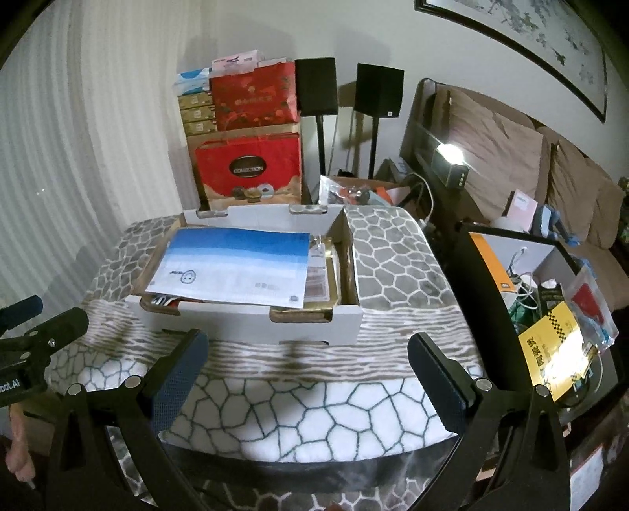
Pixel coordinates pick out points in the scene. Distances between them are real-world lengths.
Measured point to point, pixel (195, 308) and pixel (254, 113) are 68.9 cm apart.
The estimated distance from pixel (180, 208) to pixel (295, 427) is 68.4 cm.
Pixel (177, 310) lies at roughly 21.0 cm from the camera.
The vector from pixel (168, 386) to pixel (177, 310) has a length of 16.6 cm.
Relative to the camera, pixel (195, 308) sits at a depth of 20.5 cm.
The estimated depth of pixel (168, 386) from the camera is 6.4 cm.
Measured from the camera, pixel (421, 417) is 17.5 cm away.
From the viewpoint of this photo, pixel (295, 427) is 17.7 cm away.
